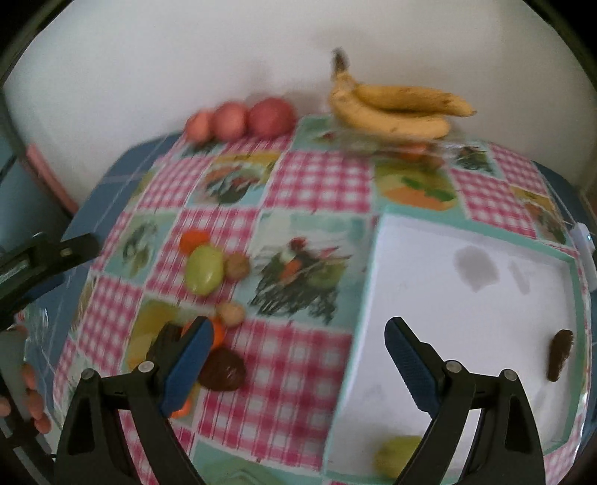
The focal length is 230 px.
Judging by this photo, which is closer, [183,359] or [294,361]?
[183,359]

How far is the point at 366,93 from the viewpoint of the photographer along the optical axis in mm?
241

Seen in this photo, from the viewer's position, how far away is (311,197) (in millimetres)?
261

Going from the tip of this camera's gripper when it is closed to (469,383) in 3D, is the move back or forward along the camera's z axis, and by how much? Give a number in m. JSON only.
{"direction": "back", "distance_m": 0.075}

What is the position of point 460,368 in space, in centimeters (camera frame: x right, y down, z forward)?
(6.2, 4.2, 6.3)

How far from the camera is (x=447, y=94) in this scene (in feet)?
0.67

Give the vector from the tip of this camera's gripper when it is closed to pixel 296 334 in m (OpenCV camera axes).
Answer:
(-0.001, 0.031, 0.060)

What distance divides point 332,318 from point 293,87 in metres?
0.41

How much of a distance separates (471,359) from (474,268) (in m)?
0.09

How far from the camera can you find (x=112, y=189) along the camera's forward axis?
1.317 ft

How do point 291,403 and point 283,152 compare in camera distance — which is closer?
point 291,403

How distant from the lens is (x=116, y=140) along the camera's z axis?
19.70 inches

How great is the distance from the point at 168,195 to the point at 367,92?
0.34 m

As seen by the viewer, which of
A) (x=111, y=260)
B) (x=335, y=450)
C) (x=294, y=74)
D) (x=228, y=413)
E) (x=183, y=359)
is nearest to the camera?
(x=183, y=359)

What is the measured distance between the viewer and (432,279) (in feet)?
0.61

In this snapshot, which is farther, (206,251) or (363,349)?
(206,251)

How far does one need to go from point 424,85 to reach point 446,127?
5.27 inches

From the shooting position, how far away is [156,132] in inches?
18.86

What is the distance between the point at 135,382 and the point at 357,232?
22.2cm

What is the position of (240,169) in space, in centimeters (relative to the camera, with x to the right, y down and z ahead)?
(-8.3, -12.8, 31.6)

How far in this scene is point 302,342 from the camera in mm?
185

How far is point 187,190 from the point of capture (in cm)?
31.5

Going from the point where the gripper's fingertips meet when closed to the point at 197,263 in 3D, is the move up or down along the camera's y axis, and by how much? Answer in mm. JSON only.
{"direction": "up", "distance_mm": 29}

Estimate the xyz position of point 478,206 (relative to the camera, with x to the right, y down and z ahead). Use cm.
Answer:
(23.0, -6.3, 21.8)

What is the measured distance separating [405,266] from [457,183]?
0.17m

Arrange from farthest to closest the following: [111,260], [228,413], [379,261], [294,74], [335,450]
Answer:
1. [294,74]
2. [111,260]
3. [379,261]
4. [228,413]
5. [335,450]

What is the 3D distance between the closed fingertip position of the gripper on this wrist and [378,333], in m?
0.08
